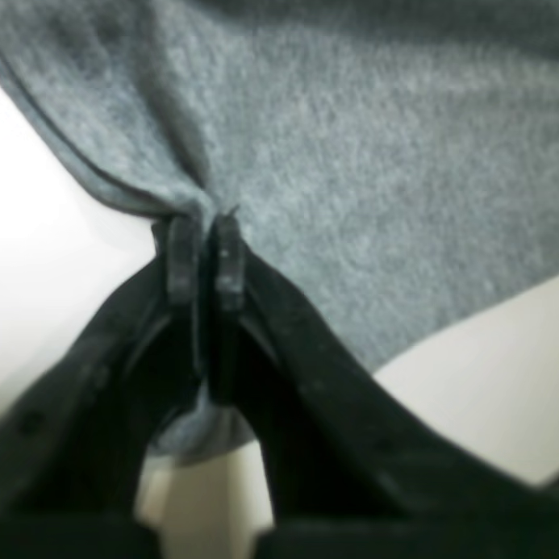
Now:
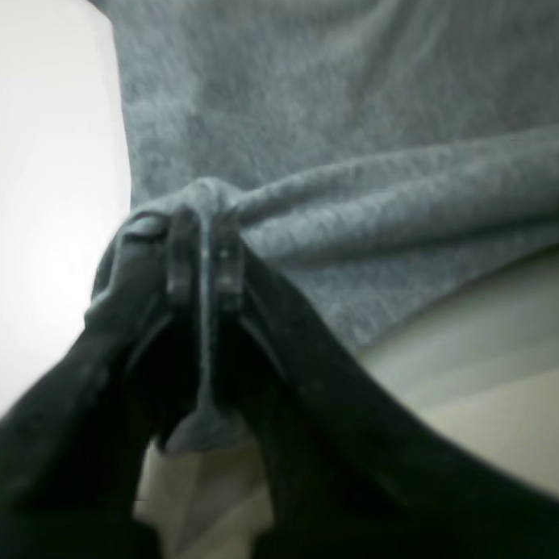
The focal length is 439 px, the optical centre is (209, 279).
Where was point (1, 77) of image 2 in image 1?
out of view
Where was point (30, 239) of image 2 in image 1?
out of view
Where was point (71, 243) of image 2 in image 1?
out of view
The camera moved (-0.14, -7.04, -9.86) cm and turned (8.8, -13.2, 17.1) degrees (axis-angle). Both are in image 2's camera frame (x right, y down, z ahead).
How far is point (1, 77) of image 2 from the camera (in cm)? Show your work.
Same point in image 1: out of view, so can't triangulate
Depth ≈ 22.7 cm
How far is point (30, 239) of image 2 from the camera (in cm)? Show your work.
Same point in image 1: out of view, so can't triangulate
Depth ≈ 21.1 cm
